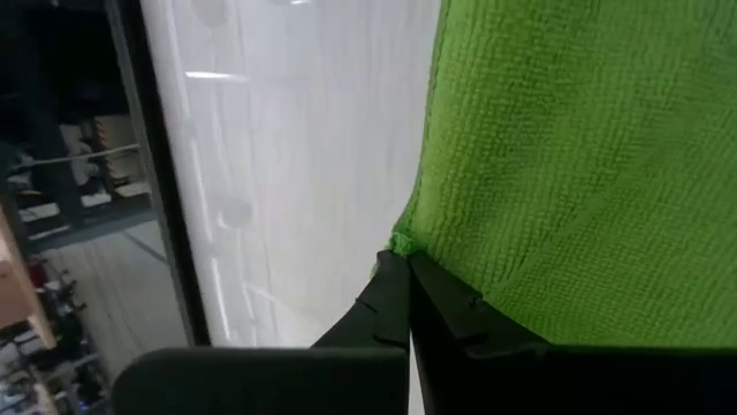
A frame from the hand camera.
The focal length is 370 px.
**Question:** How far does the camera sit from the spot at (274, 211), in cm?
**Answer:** about 28.4 cm

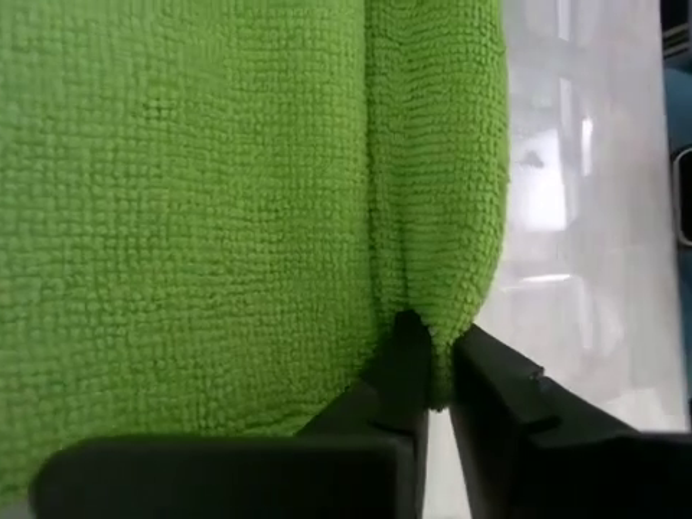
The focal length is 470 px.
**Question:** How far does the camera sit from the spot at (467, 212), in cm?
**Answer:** about 9.9 cm

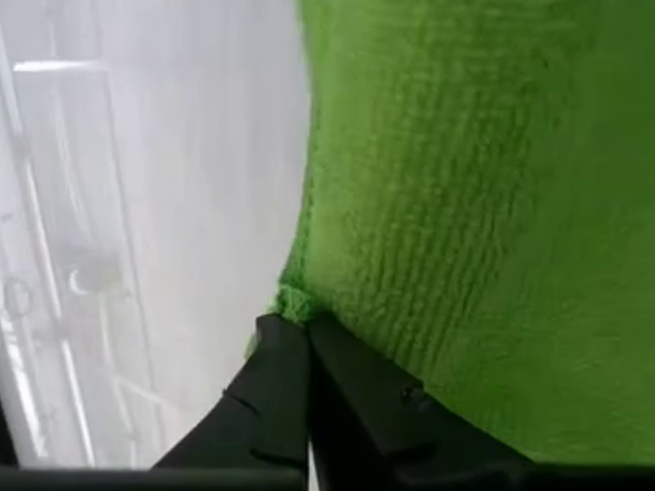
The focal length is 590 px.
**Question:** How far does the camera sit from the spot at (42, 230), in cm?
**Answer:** about 29.6 cm

